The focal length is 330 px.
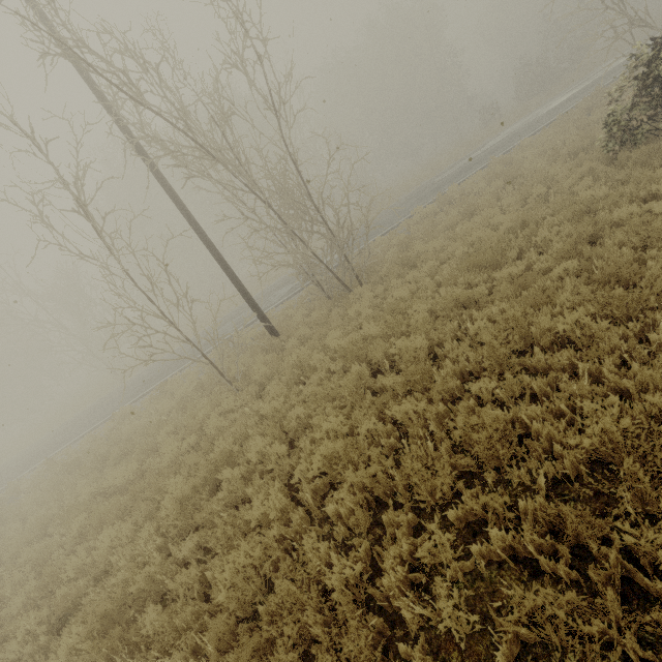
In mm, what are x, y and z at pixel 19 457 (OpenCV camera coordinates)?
(-19300, 7842, 20484)

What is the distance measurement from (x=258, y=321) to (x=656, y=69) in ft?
51.4

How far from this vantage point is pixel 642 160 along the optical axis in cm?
800

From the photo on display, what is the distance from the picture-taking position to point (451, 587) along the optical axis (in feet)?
10.8

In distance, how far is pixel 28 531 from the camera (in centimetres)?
978

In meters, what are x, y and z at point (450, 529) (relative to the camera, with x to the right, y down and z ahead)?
(1.33, 2.21, 3.70)

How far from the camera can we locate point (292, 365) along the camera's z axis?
365 inches

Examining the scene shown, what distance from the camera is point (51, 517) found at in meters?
9.77

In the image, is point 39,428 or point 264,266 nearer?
point 39,428

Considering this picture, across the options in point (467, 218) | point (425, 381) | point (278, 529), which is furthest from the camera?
point (467, 218)

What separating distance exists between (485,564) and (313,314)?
881 cm

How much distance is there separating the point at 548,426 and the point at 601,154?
9.53m

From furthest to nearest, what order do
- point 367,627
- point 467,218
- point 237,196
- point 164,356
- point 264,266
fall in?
point 264,266
point 164,356
point 467,218
point 237,196
point 367,627

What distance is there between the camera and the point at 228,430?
7.94 metres

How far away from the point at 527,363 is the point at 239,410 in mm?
6734

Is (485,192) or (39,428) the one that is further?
(39,428)

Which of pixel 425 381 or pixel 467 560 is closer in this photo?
pixel 467 560

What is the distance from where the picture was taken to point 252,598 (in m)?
4.22

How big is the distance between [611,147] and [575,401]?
8.89 m

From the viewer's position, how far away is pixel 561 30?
94.7 feet

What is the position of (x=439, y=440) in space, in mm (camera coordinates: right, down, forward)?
(1559, 1574, 4773)

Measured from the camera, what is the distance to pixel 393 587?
3.29 m

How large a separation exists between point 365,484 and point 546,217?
27.9 feet
